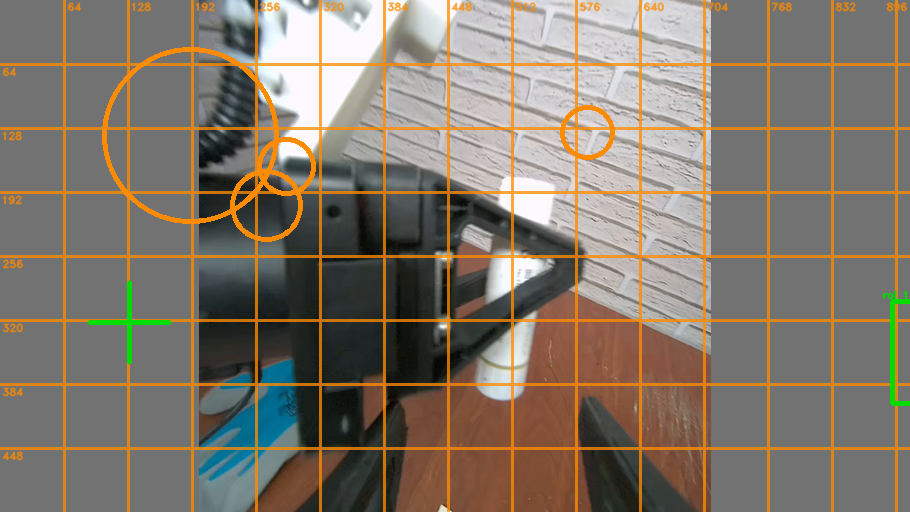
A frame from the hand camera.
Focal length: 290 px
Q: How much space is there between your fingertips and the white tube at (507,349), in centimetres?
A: 3.6 cm.
